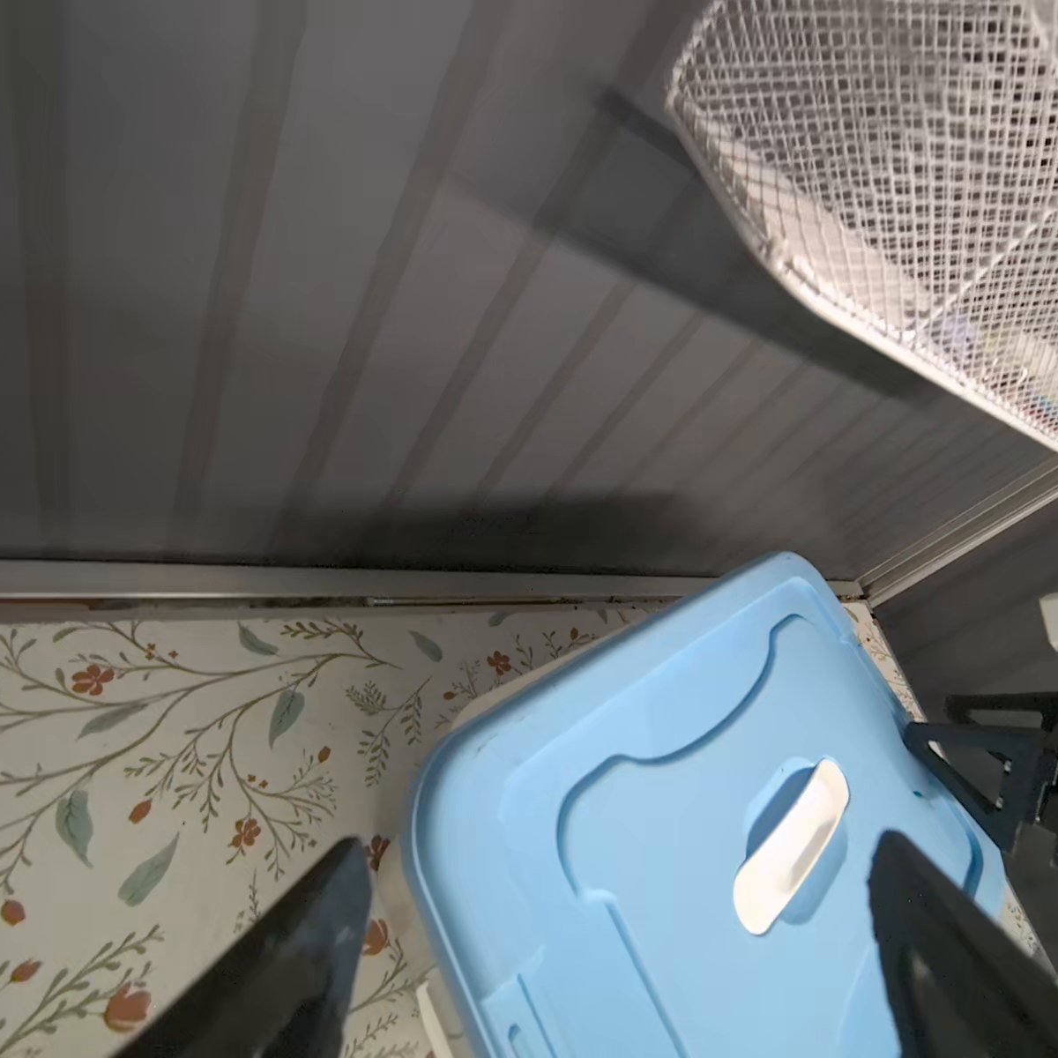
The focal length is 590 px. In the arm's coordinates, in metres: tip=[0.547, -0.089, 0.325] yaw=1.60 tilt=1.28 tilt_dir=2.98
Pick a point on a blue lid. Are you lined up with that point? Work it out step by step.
Blue lid: pixel (602, 799)
Going straight down, the gripper lands at: (374, 991)
Error right in the image ≈ 0.077 m
Error up in the image ≈ 0.066 m
Image right, in the arm's axes = (cos(yaw), sin(yaw)) = (cos(1.60), sin(1.60)) = (-0.029, 1.000)
Image up, in the arm's axes = (-sin(yaw), cos(yaw)) = (-1.000, -0.029)
Move = error right × image right + error up × image up = 0.077 × (-0.029, 1.000) + 0.066 × (-1.000, -0.029) = (-0.068, 0.075) m
New position = tip + move = (0.547, -0.089) + (-0.068, 0.075) = (0.479, -0.014) m
Length of the move = √((-0.068)² + 0.075²) = 0.101 m
Lined up (within 0.02 m)? 0.101 ≥ 0.02, so no
